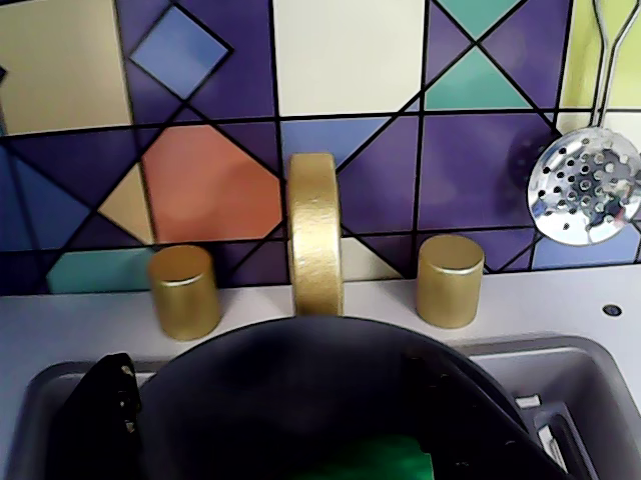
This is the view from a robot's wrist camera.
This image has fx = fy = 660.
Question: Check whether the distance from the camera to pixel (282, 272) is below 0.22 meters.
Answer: no

